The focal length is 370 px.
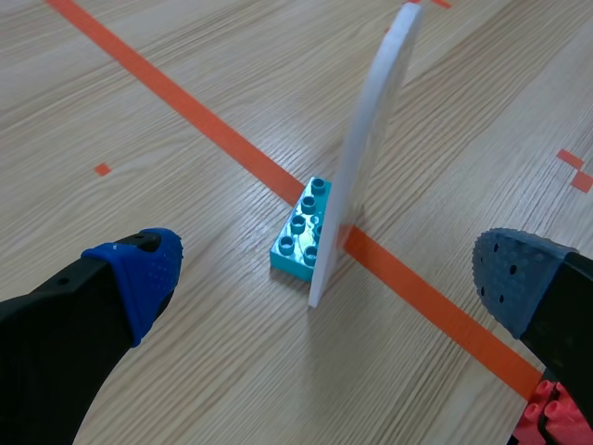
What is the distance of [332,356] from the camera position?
207 mm

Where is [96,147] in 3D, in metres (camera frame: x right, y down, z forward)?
(-0.151, -0.061, 0.269)

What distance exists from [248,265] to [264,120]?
0.425 feet

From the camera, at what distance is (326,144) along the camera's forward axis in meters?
0.287

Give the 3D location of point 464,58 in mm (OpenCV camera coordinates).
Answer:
(164, -170, 359)

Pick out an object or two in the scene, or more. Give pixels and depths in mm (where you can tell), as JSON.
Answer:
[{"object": "card", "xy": [371, 147]}, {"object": "small teal studded brick", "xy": [299, 235], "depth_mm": 226}]

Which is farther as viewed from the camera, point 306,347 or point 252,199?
point 252,199

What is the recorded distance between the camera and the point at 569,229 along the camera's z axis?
0.866 feet

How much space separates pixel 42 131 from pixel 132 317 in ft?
0.843

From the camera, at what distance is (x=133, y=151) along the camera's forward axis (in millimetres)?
270

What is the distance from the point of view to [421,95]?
0.326 m

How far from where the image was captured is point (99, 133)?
27.7cm

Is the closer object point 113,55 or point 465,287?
point 465,287

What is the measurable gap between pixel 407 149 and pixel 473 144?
0.058 meters

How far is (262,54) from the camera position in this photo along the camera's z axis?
33.9 centimetres

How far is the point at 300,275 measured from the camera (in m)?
0.225

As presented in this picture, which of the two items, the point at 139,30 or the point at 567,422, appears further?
the point at 139,30

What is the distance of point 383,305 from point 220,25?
310 millimetres
